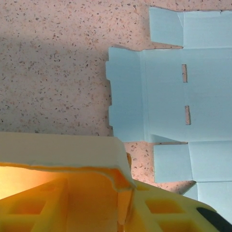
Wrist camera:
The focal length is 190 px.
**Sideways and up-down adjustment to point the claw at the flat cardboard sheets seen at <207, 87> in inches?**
right 4.8, up 0.5

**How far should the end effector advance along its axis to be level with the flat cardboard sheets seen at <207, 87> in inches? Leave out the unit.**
4.9

